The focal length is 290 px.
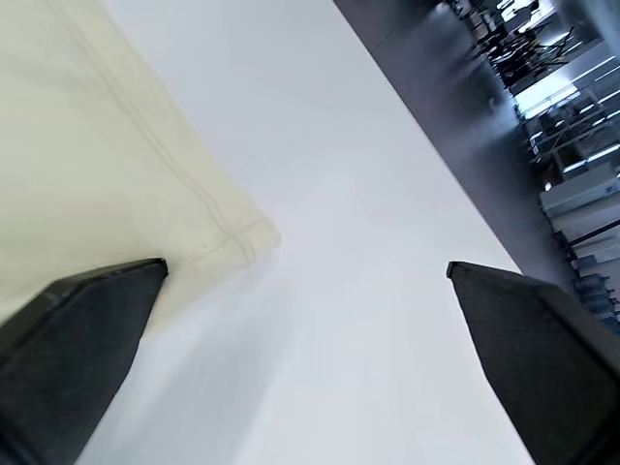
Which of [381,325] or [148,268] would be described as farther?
[381,325]

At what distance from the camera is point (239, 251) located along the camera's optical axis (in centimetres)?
11.2

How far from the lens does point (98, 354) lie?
65 mm

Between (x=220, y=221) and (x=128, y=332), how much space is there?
0.158ft

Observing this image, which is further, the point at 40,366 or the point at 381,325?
the point at 381,325

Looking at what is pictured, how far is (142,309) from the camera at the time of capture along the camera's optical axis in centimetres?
8.3

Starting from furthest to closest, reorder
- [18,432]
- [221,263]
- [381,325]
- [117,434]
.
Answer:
[381,325] → [221,263] → [117,434] → [18,432]

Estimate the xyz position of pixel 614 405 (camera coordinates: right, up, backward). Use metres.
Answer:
(0.047, -0.024, -0.044)

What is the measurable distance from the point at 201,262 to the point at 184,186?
2.9 cm

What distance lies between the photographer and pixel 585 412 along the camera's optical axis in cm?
4.9

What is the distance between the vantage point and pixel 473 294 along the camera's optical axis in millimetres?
87

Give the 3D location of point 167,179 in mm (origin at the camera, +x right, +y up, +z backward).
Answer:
(-50, 24, -103)

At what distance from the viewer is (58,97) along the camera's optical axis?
87mm

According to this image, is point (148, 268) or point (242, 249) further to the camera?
point (242, 249)

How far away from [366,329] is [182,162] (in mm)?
112

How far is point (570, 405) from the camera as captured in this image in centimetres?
5.2

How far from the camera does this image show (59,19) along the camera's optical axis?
9.5 cm

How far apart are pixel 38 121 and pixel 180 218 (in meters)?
0.045

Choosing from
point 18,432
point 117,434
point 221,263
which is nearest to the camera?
point 18,432

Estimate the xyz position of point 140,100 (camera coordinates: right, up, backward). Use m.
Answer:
(-0.062, 0.054, -0.107)

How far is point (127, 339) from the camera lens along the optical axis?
7.9cm

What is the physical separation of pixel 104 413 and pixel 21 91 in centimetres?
9.0

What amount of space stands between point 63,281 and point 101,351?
1.7 cm
